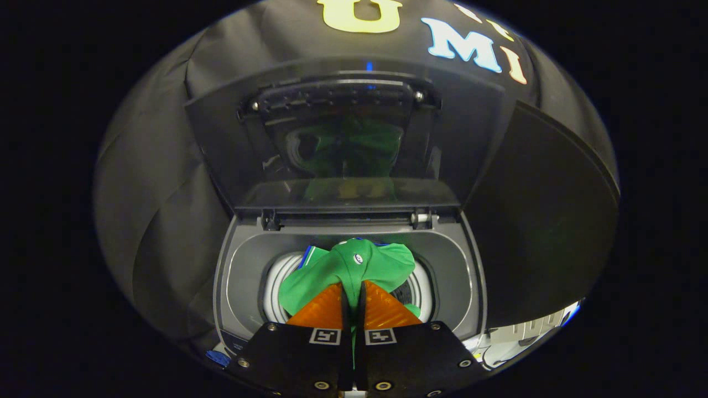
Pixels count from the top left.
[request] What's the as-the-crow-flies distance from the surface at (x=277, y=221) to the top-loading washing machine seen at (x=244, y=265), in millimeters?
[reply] 92
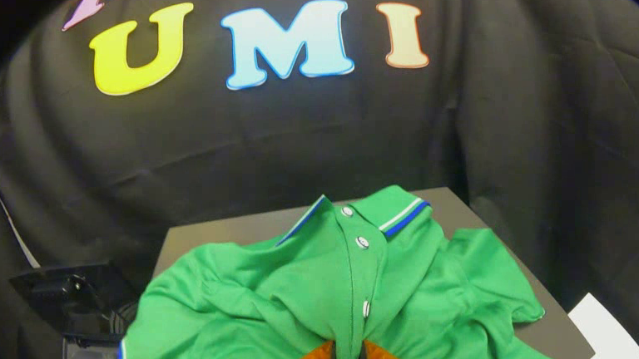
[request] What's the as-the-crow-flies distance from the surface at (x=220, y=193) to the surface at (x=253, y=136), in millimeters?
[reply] 218
